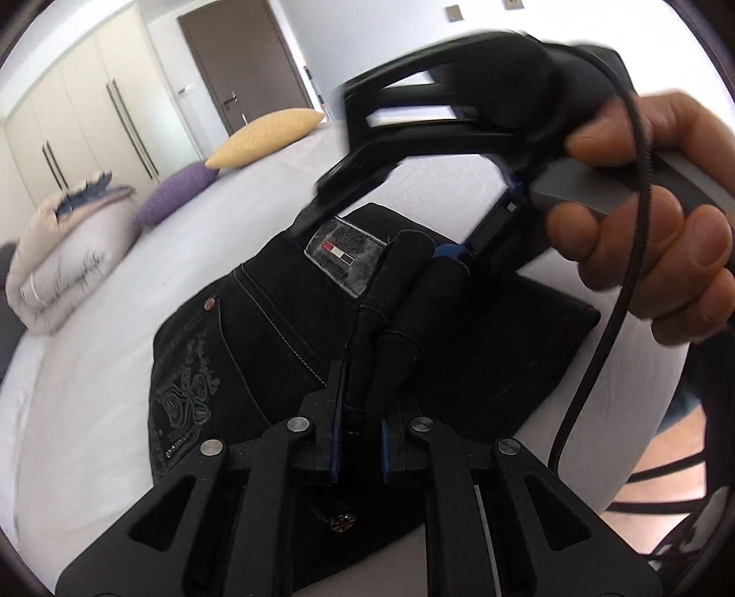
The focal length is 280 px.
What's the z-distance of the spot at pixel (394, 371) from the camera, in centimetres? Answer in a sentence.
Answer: From where the picture was taken, the spot at pixel (394, 371) is about 10 centimetres away.
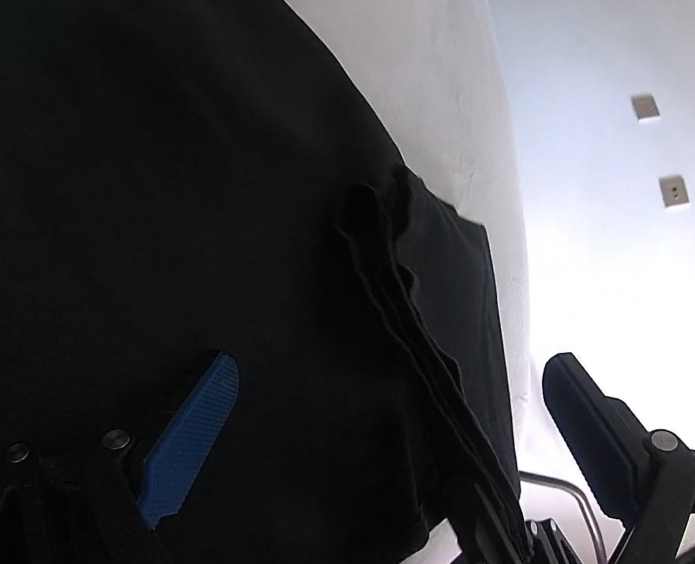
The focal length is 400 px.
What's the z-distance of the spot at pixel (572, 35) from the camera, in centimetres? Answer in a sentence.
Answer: From where the picture was taken, the spot at pixel (572, 35) is about 117 centimetres away.
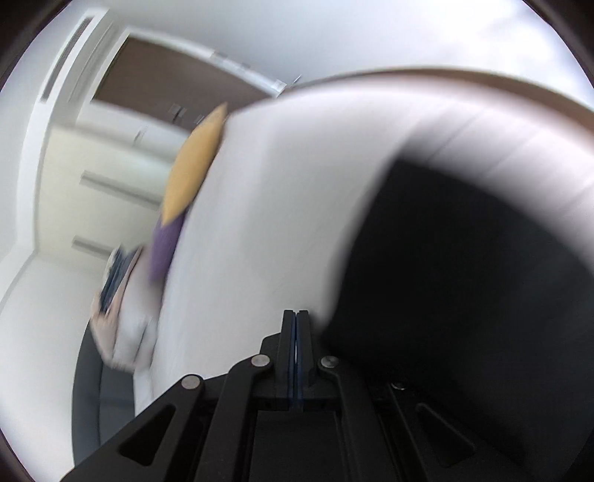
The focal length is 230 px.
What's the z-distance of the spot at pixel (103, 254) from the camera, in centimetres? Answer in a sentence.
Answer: From where the picture was taken, the spot at pixel (103, 254) is about 199 centimetres away.
